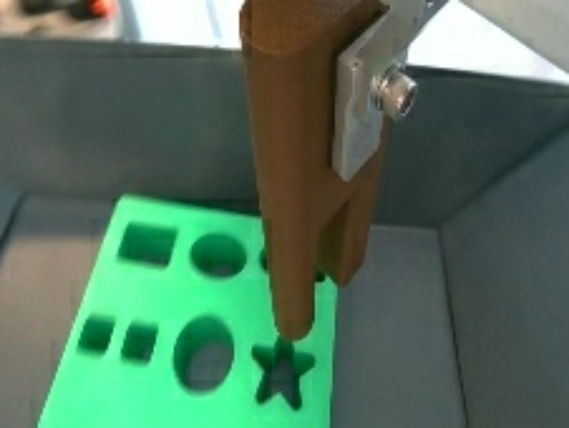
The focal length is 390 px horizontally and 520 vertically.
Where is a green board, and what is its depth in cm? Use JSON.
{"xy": [177, 386], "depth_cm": 32.4}
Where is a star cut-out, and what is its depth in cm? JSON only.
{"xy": [283, 368], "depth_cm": 37.7}
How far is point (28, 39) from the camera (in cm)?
36.3
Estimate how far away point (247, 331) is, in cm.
34.8
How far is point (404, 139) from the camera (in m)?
0.404
